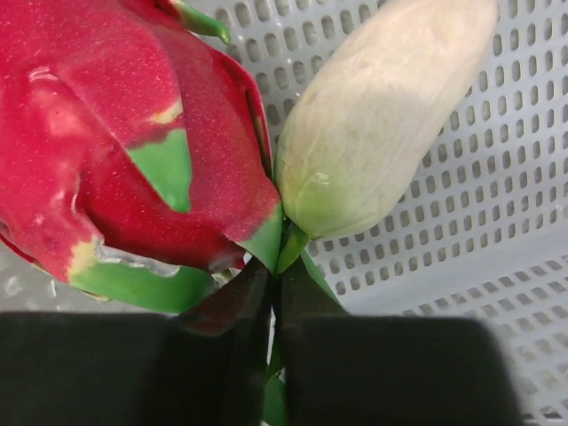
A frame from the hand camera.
[request] I'd like to know which is nearer the camera: point 213,281 or point 272,75.
[reply] point 213,281
[request] Give me the depth of point 180,215. Round it.
[reply] ~9 cm
[request] Pick the nearer of point 39,193 and point 338,223.
[reply] point 39,193
[request] Find the distance between point 379,257 and the camera. Round it.
[reply] ~21 cm
